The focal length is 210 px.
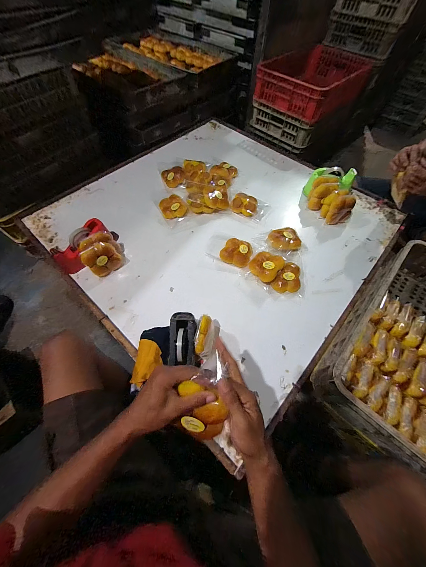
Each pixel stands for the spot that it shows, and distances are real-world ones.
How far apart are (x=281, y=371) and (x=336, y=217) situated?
0.658 metres

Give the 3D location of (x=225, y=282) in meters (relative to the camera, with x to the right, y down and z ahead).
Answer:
(0.045, -0.003, 0.753)

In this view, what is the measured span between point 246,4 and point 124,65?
2.310ft

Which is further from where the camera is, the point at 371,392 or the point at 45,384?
the point at 371,392

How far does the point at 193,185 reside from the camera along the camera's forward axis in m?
0.947

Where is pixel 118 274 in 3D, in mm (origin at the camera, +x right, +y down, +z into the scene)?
(-341, -31, 771)

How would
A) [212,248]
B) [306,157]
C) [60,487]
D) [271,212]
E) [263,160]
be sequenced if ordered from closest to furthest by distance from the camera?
[60,487] < [212,248] < [271,212] < [263,160] < [306,157]

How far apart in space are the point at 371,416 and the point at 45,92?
142.0 cm

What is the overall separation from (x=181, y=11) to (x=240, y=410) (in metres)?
2.092

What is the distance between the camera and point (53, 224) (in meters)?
0.885

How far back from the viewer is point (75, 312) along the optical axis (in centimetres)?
96.7

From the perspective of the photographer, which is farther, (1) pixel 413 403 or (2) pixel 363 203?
(2) pixel 363 203

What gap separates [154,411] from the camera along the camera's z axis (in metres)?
0.310

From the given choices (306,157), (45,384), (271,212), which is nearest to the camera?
(45,384)

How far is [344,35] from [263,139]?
2.312 ft

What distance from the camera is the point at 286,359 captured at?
637 millimetres

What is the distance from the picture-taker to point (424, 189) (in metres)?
0.692

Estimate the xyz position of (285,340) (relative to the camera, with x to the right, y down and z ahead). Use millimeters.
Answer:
(225, 177, 661)

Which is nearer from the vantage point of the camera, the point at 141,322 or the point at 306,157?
the point at 141,322

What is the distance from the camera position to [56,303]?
3.234 feet

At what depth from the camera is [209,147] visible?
1138mm

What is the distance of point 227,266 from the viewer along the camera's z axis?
2.552ft

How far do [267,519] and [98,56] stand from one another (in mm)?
1872
